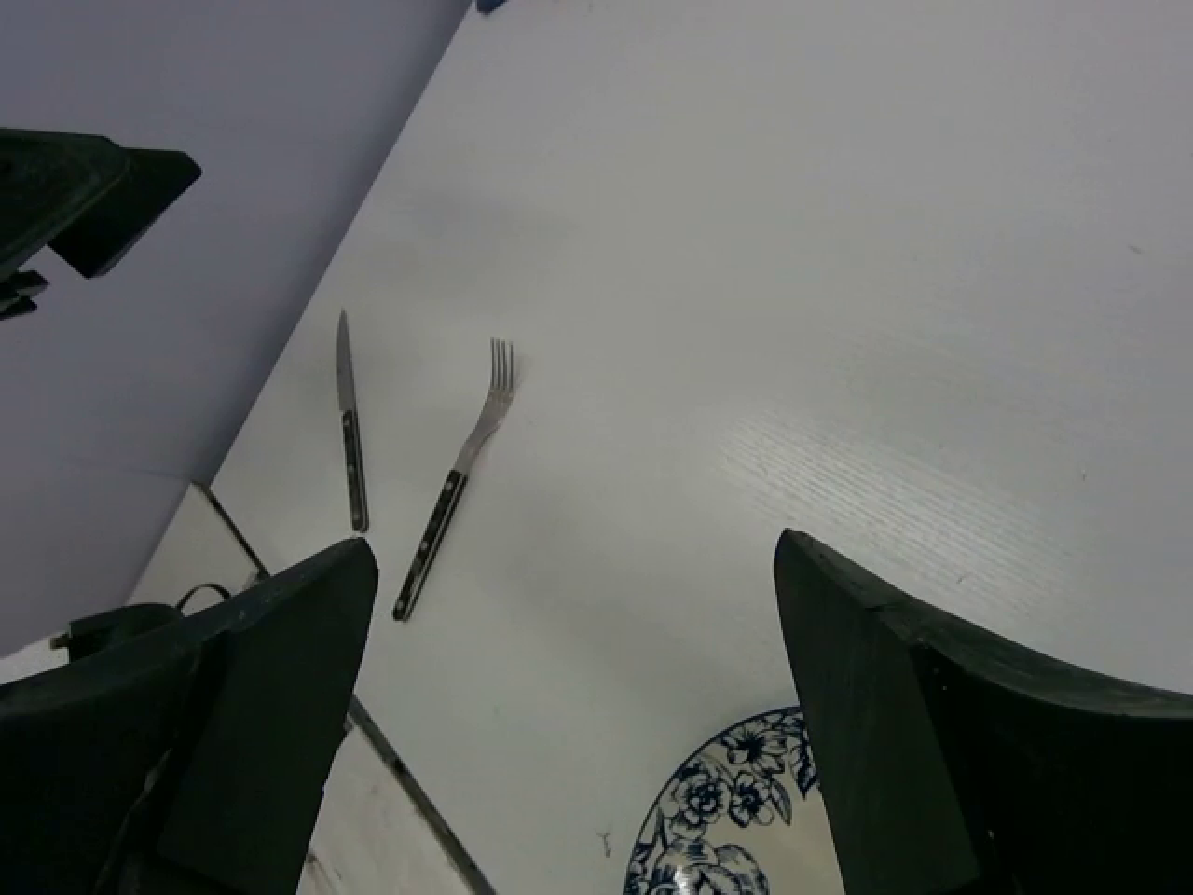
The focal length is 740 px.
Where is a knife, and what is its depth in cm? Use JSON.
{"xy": [345, 383], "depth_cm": 65.2}
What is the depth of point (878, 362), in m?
0.370
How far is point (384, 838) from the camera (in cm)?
47.3
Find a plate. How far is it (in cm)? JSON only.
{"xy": [735, 825], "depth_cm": 34.5}
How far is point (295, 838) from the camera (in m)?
0.109
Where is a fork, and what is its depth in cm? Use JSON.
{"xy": [504, 381], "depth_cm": 53.3}
